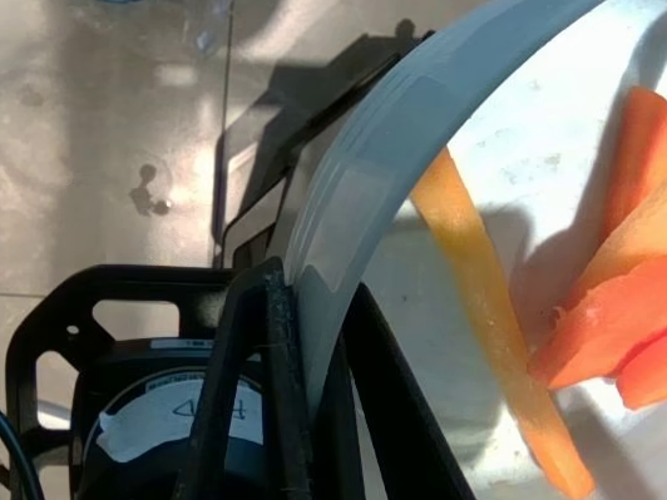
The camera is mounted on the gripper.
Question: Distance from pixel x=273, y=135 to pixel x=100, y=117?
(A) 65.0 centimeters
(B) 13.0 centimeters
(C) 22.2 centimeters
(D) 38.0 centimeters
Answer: C

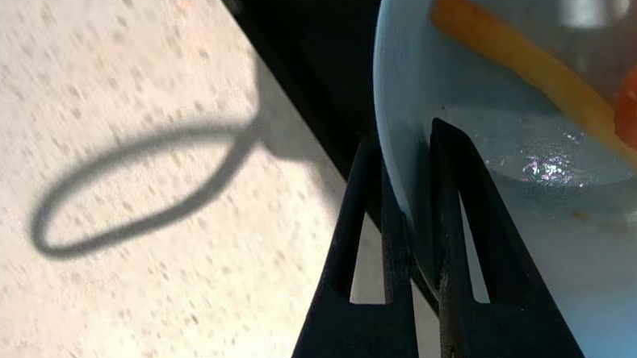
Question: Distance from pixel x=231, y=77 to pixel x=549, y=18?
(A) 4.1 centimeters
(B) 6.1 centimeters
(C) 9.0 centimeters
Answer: C

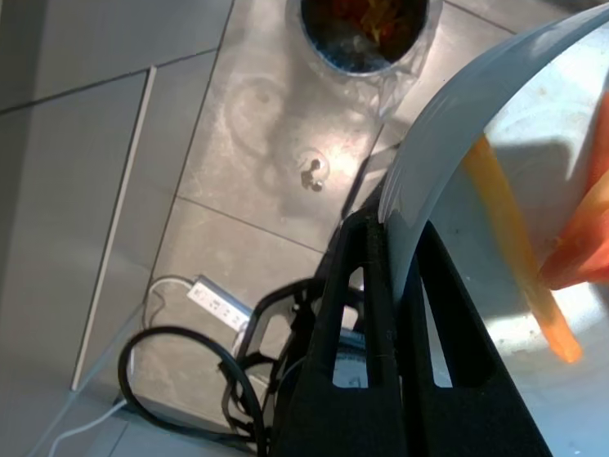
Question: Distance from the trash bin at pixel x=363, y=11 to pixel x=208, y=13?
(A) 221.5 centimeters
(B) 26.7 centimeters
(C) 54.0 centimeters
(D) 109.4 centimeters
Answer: B

